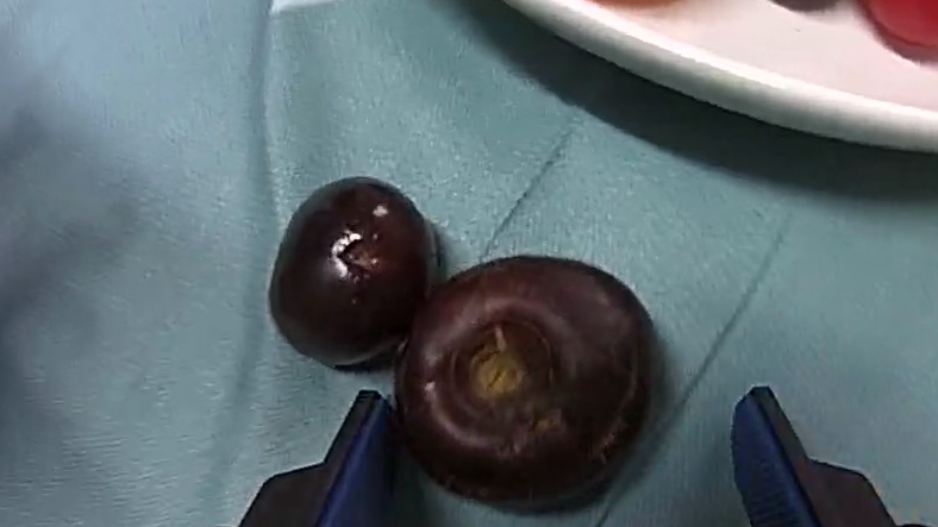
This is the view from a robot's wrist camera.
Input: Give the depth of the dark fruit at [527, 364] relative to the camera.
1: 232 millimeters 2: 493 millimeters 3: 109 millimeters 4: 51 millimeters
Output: 3
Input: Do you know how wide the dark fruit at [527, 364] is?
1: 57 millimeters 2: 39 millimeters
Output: 2
